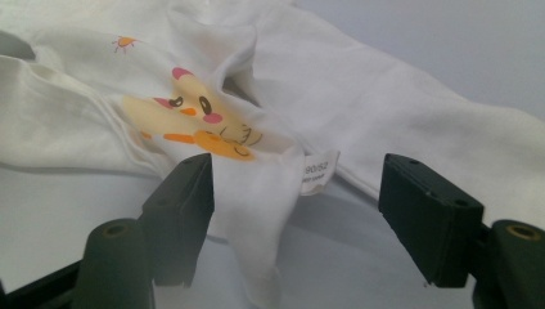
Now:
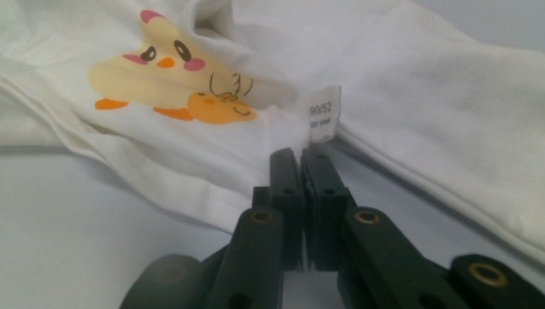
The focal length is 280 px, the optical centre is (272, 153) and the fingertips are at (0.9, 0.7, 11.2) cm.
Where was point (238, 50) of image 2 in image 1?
[255, 110]
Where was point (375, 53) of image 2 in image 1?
[376, 107]
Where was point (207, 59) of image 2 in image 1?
[225, 115]
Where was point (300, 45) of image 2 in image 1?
[310, 99]
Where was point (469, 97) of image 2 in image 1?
[459, 147]
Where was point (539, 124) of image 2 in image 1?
[520, 172]
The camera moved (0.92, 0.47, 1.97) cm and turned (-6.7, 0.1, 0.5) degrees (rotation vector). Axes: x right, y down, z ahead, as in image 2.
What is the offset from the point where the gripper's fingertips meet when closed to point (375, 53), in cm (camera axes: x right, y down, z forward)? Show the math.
Same point in image 1: (376, 107)
Lens distortion: small
Corrected for the turn = (376, 107) rotated by (6.7, -0.1, -0.5) degrees = (378, 72)
Disparity in y = 72 - 53 = 19 px
Pixels from centre = 72 - 153 = -81 px
Depth = (focal length × move down - pixels from centre × move ahead) / disparity = (280 × 0.47 - (-81) × 1.97) / 19 = (131.6 - (-159.57)) / 19 = 291.17 / 19 = 15.3 cm
Right of the camera ≈ 5.8 cm
Down from the camera ≈ -5.6 cm
From the fingertips = (right, down, depth) - fingertips = (5.8, -5.6, 15.3) - (0.9, 0.7, 11.2) = (4.9, -6.3, 4.1) cm
Is that point where the fingertips would close? no
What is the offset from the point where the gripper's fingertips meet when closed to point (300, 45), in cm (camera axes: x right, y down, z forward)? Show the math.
Same point in image 1: (310, 99)
Lens distortion: small
Corrected for the turn = (310, 99) rotated by (6.7, -0.1, -0.5) degrees = (310, 64)
Disparity in y = 64 - 45 = 19 px
Pixels from centre = 64 - 153 = -89 px
Depth = (focal length × move down - pixels from centre × move ahead) / disparity = (280 × 0.47 - (-89) × 1.97) / 19 = (131.6 - (-175.33)) / 19 = 306.93 / 19 = 16.2 cm
Right of the camera = (x - centre x) × depth / focal length = (300 - 272) × 16.2 / 280 = 1.6 cm
Down from the camera = (y - centre y) × depth / focal length = (45 - 153) × 16.2 / 280 = -6.2 cm
From the fingertips = (right, down, depth) - fingertips = (1.6, -6.2, 16.2) - (0.9, 0.7, 11.2) = (0.7, -6.9, 5.0) cm
Is that point where the fingertips would close? no
